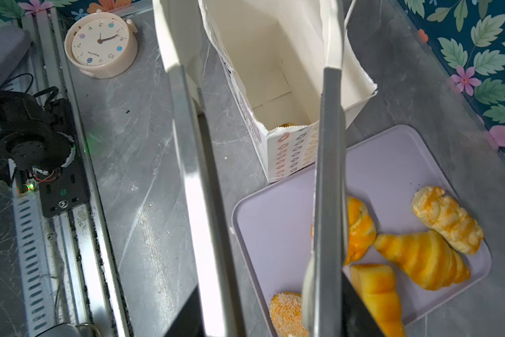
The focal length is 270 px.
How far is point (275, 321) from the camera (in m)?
0.393
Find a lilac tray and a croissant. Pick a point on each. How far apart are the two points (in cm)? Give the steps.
Lilac tray: pixel (390, 163), depth ≈ 50.4 cm
Croissant: pixel (435, 208), depth ≈ 43.7 cm
Difference in the image plane ≈ 7.5 cm
Depth difference = 50.4 - 43.7 = 6.7 cm
Total distance = √(difference in the image plane² + depth difference²) = √(7.5² + 6.7²) = 10.1 cm
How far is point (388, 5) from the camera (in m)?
0.627
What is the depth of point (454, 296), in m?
0.437
